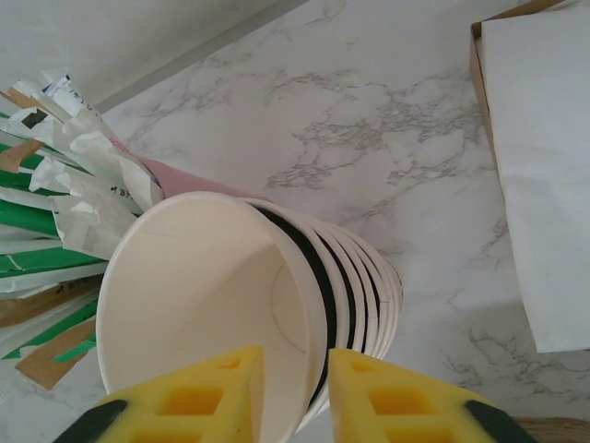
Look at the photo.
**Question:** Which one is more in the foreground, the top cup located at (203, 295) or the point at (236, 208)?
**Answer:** The point at (236, 208)

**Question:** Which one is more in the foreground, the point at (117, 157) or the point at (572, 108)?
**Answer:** The point at (117, 157)

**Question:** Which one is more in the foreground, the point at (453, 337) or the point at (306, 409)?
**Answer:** The point at (306, 409)

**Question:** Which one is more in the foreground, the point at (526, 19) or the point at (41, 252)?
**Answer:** The point at (41, 252)

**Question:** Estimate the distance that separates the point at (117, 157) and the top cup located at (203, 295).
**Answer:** About 2.7 inches

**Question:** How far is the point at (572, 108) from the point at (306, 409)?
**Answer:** About 9.0 inches

